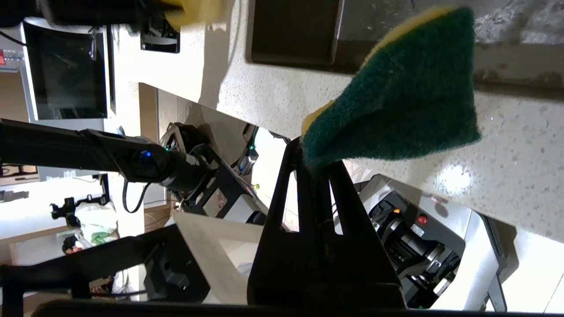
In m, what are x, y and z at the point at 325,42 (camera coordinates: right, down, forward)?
(0.092, -0.247, 0.600)

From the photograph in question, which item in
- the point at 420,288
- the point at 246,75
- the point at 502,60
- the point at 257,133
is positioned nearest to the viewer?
the point at 502,60

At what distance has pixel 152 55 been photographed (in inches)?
33.54

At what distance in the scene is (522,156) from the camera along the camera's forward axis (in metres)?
0.219

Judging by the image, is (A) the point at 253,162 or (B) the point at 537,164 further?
(A) the point at 253,162

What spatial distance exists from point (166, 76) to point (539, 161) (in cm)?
80.5

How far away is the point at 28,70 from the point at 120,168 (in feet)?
3.048

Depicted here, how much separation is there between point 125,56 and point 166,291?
3.551ft

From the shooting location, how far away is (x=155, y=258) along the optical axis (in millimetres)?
295

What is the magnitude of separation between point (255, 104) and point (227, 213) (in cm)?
24.1

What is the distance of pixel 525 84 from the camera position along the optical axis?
0.371 m

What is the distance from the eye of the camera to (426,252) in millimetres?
939

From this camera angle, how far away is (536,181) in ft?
0.704

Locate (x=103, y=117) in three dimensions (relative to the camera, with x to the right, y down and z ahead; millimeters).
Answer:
(-834, -194, 1317)

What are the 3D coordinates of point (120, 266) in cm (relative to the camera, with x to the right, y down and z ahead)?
(-16.4, 10.9, 28.6)

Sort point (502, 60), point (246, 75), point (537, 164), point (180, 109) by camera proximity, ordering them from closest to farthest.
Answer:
point (537, 164) → point (502, 60) → point (246, 75) → point (180, 109)

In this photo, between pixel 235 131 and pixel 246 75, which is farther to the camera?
pixel 235 131

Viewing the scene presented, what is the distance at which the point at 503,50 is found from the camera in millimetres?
386

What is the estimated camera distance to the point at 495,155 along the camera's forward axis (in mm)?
233

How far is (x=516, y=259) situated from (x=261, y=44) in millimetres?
1040

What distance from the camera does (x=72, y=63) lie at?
113.9 cm

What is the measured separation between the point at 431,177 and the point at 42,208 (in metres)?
3.714
